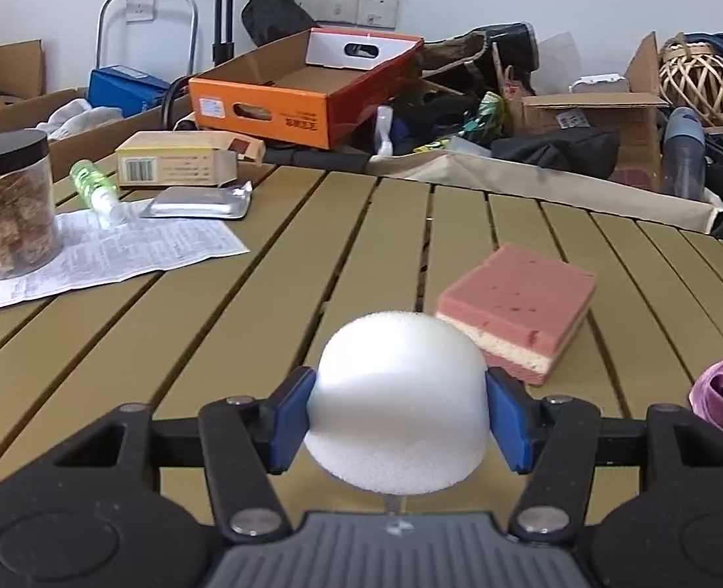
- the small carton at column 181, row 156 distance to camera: 45.3 cm
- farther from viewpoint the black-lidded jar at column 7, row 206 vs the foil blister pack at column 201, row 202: The foil blister pack
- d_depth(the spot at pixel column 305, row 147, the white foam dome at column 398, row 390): 48.0 cm
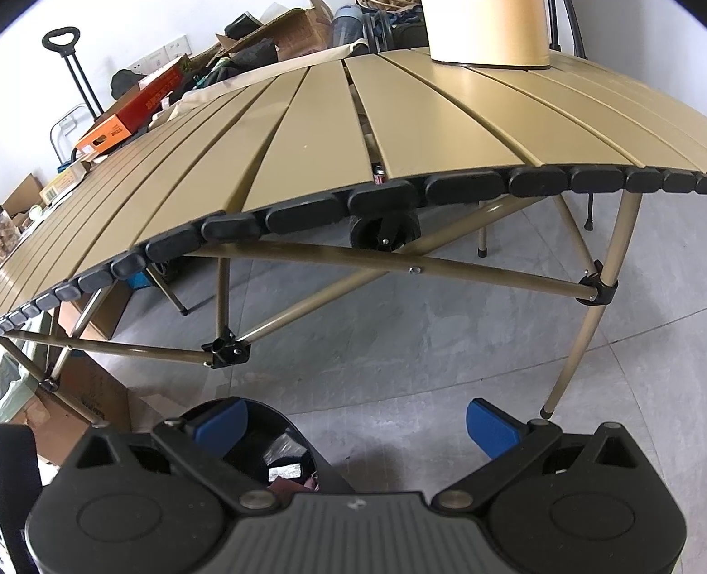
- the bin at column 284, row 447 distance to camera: 46.8 cm
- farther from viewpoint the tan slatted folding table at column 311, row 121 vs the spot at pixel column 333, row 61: The spot at pixel column 333, row 61
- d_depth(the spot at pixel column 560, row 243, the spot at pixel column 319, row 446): 21.7 cm
